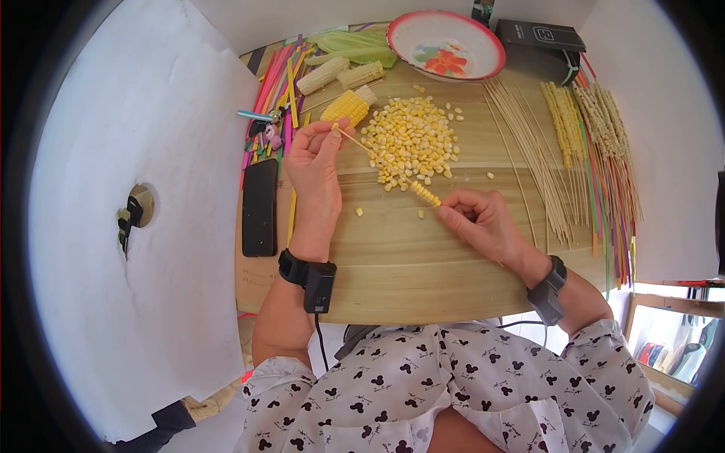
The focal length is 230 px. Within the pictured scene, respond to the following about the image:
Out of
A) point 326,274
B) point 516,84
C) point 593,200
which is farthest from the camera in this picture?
point 516,84

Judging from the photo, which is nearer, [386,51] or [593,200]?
[593,200]

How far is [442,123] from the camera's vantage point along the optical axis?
12.75 inches

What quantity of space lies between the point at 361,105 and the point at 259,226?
24.8 centimetres

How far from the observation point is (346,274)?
329mm

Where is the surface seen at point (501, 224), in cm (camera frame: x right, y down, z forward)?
(14.1, 0.1, 24.5)

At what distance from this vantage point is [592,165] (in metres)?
0.292

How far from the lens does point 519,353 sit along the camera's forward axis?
8.70 inches

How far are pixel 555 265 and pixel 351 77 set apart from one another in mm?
428

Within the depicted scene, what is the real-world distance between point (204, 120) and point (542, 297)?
0.535m

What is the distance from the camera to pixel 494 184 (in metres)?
0.321

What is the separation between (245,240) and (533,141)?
20.37 inches

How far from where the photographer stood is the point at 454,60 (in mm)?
344

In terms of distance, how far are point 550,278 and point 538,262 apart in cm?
3.1

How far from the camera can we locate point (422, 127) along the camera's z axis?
32.1cm

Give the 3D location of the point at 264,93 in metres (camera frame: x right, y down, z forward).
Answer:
(-0.232, -0.260, 0.366)

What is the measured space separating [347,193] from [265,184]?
0.140m

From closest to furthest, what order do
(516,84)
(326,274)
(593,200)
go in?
1. (326,274)
2. (593,200)
3. (516,84)

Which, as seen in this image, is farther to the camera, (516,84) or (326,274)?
(516,84)

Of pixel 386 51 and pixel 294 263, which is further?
pixel 386 51

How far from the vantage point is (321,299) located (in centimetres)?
25.5

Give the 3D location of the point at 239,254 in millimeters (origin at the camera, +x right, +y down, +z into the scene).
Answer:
(-249, 53, 348)

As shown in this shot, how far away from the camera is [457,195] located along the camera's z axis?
0.268 metres
